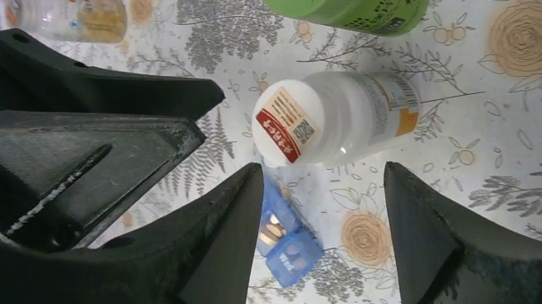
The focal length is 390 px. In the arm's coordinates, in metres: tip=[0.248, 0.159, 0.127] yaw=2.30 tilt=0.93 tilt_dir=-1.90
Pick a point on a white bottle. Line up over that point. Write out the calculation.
White bottle: at (333, 115)
Going straight down, the gripper lands at: (428, 135)
Offset right in the picture ~ -0.010 m
Offset up in the picture ~ 0.019 m
Picture right, in the arm's axes = (cos(yaw), sin(yaw)) = (cos(2.30), sin(2.30)) = (-0.666, 0.746)
Picture up, in the arm's axes = (-sin(yaw), cos(yaw)) = (-0.746, -0.666)
Move = offset right * picture right + offset up * picture up = -0.010 * (-0.666, 0.746) + 0.019 * (-0.746, -0.666) = (-0.008, -0.020) m
Target = tip + move = (0.248, 0.159) + (-0.008, -0.020) = (0.240, 0.139) m
Distance to move = sqrt((-0.008)**2 + (-0.020)**2) = 0.022 m
Lined up to begin with (within 0.02 m)? 0.022 >= 0.02, so no
